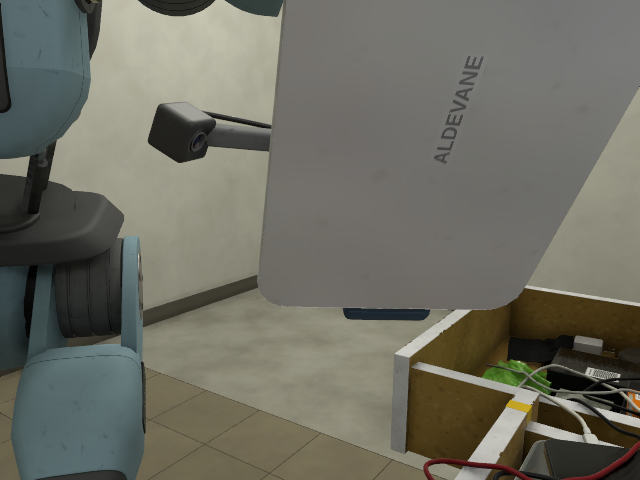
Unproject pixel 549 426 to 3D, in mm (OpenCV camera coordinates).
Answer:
(184, 149, 445)

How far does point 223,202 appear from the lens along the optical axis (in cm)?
308.6

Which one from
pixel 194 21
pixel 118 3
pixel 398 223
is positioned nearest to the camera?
pixel 398 223

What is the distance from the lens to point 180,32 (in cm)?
269.8

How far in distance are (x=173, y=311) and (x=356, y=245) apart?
2.779 m

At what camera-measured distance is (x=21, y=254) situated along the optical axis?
67.6 cm

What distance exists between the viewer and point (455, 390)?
0.530 metres

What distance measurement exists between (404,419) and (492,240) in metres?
0.389

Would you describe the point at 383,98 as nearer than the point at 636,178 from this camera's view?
Yes

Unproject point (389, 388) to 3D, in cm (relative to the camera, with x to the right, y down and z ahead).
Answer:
(26.2, 56.1, 209.7)

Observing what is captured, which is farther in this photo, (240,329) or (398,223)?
(240,329)

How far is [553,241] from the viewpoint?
267.5 cm

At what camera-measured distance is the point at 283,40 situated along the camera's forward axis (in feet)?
0.509

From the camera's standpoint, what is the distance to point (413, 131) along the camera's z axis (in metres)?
0.180

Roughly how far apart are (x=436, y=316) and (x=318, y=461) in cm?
144.8

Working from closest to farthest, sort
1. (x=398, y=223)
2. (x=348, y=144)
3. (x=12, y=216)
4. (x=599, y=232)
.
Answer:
(x=348, y=144) → (x=398, y=223) → (x=12, y=216) → (x=599, y=232)

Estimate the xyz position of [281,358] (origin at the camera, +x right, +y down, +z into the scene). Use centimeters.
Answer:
(-16.4, 50.3, 236.0)

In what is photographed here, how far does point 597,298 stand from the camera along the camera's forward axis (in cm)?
79.0

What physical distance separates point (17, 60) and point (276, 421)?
5.137ft

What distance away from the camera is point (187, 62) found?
9.043ft

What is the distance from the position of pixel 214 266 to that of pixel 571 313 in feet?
8.103

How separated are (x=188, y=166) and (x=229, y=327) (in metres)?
0.846

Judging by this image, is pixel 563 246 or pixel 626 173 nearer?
pixel 626 173
